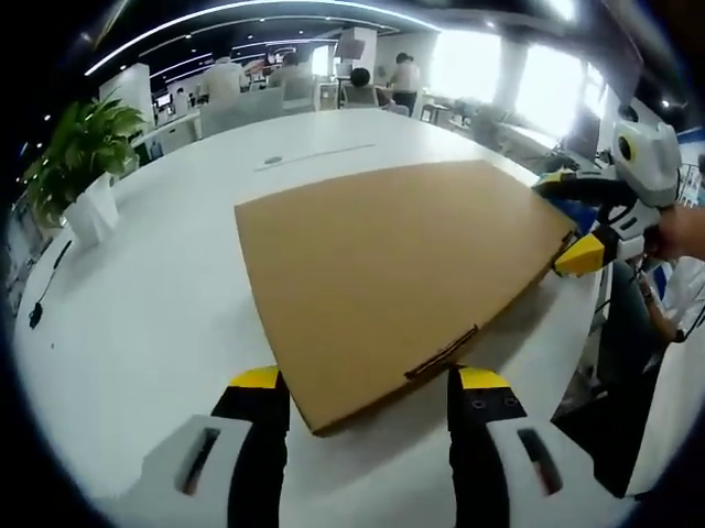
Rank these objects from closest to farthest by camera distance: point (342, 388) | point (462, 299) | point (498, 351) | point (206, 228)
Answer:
point (342, 388) → point (462, 299) → point (498, 351) → point (206, 228)

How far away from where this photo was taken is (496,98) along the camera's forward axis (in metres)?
2.538

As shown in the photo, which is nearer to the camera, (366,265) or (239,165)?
(366,265)

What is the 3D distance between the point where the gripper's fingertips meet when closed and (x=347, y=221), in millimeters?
79

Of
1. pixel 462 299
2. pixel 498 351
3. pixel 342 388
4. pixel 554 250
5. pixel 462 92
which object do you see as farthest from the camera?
pixel 462 92

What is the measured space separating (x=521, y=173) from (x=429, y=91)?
13.307 feet

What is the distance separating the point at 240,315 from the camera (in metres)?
0.192

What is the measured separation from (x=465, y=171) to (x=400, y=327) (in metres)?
0.196

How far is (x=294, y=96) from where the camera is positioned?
1.777 m

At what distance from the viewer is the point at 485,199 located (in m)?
0.175

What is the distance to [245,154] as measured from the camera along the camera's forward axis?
1.561 ft

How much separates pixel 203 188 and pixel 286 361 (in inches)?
17.52

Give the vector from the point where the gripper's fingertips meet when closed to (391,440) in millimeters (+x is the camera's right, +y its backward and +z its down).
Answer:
(22, -7, 72)

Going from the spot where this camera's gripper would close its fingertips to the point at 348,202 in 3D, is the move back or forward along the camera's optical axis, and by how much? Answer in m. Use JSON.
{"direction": "forward", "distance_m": 0.025}

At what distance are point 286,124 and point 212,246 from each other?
2.161 ft

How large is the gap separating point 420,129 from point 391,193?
72.0cm

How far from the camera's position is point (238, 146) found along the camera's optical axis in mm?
528

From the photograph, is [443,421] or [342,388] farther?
[443,421]

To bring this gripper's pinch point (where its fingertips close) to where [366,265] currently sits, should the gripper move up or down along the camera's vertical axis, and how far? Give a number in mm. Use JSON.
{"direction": "up", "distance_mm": 51}

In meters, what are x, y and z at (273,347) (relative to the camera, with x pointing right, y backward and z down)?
(-0.036, -0.084, 0.032)

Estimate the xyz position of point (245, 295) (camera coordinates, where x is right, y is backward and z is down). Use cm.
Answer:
(-11.8, -20.7, 2.7)

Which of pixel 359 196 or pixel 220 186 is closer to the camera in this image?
pixel 359 196

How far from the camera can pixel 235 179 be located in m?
0.378

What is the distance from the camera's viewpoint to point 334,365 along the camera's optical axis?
0.263 ft

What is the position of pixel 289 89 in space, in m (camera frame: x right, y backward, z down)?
(-0.731, -1.683, -1.723)

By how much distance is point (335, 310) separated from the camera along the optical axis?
9.6cm

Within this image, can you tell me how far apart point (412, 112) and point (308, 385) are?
408.6cm
